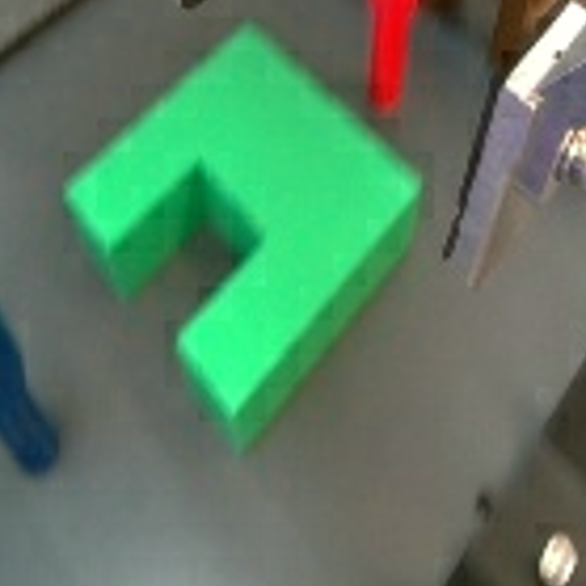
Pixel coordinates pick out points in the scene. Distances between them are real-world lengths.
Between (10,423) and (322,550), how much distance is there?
0.11 metres

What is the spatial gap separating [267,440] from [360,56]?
15.6 cm

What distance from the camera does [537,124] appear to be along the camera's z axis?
4.29 inches

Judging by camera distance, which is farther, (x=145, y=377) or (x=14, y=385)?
(x=145, y=377)

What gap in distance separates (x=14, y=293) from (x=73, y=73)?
3.73 inches

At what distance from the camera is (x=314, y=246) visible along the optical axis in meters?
0.25

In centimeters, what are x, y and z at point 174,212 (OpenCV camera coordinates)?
(-4.8, -2.5, 26.7)

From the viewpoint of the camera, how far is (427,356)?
26.1 centimetres

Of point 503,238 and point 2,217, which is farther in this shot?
point 2,217

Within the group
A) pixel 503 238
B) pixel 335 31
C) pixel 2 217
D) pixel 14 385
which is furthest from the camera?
pixel 335 31

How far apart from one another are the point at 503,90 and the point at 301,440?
15.8 cm

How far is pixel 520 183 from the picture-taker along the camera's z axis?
118 millimetres

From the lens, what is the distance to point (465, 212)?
0.420 ft

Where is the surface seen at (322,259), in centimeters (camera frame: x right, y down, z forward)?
(1.1, -1.0, 24.4)

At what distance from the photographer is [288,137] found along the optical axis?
26.6cm

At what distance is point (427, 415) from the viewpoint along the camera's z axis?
252 millimetres

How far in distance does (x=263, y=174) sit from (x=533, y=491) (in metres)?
0.13

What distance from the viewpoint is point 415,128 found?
1.002 feet

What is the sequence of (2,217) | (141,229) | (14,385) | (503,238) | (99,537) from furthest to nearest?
(2,217) > (141,229) > (99,537) > (14,385) > (503,238)

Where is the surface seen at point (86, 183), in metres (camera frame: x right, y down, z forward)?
(-0.082, -0.033, 0.258)

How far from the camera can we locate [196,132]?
0.27 metres

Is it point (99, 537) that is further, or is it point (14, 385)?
point (99, 537)

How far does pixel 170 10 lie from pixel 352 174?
140 mm
